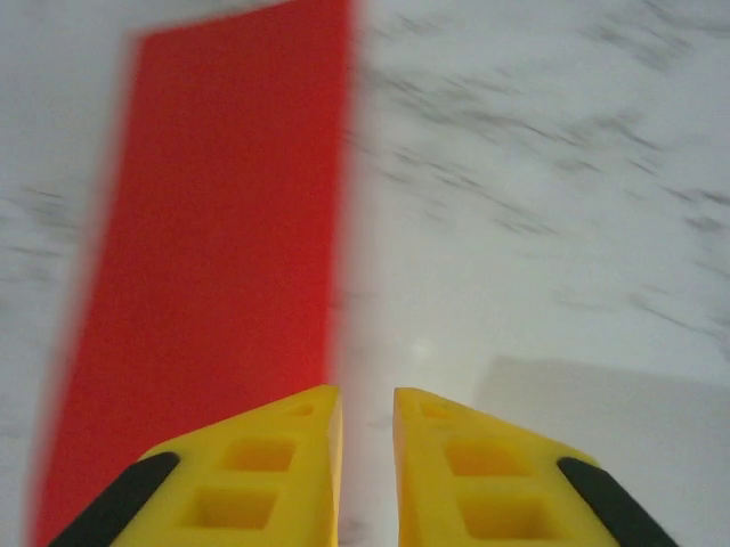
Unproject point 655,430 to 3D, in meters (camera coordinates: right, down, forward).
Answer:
(0.075, 0.041, 0.113)

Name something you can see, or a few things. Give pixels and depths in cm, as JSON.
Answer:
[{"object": "paper", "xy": [218, 228], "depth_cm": 16.1}, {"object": "worktop", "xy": [548, 205], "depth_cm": 12.4}]

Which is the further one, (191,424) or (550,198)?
(191,424)

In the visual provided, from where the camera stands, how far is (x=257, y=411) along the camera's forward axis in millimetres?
77

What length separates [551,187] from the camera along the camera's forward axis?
0.124 meters

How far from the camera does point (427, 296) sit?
13.5 centimetres

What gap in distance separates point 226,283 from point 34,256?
4.01 inches

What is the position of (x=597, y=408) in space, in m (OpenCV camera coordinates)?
(0.062, 0.036, 0.118)

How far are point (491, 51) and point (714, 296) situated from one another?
0.090 m

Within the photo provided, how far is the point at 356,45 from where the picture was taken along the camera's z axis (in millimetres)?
147

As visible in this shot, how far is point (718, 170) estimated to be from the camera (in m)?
0.111

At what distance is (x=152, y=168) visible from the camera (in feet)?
0.568

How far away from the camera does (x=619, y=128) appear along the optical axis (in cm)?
11.9

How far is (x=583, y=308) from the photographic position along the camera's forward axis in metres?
0.120

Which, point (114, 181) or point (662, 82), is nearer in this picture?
point (662, 82)

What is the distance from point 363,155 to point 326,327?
57 mm

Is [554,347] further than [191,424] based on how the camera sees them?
No

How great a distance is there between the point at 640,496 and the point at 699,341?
4.3cm
